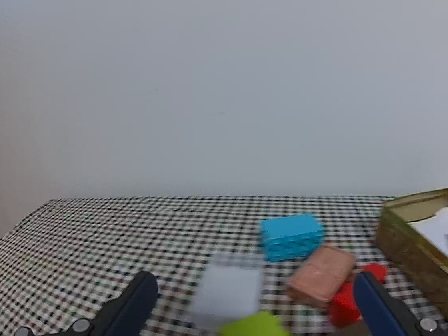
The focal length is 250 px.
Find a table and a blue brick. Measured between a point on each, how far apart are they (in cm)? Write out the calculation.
Table: at (81, 234), depth ≈ 31.2 cm
Blue brick: at (291, 237), depth ≈ 24.9 cm
Gap across the image ≈ 30.8 cm
Depth gap = 31.2 − 24.9 = 6.3 cm
Total distance = √(gap across the image² + depth gap²) = √(30.8² + 6.3²) = 31.4 cm
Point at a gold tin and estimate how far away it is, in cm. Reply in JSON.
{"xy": [421, 263], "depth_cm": 19.3}
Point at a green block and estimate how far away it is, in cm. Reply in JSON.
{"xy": [255, 335], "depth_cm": 15.8}
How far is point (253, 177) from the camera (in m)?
0.396
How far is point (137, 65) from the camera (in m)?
0.323
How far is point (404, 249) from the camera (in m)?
0.219
